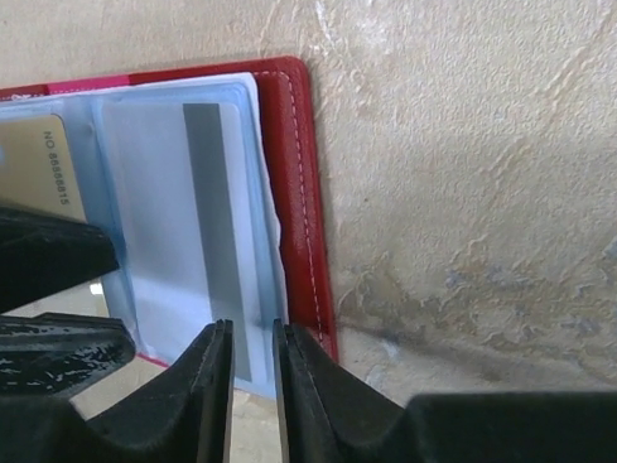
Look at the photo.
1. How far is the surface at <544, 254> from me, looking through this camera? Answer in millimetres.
Looks like 127 millimetres.
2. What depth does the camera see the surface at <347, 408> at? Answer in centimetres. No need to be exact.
The camera is 8 centimetres from the surface at <347, 408>.
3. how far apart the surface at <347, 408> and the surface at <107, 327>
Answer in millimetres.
About 86 millimetres, straight-line.
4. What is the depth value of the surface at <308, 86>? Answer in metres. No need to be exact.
It's about 0.14 metres away.
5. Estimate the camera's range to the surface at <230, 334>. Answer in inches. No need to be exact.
Estimated at 5 inches.
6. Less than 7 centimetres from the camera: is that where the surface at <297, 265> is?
No.
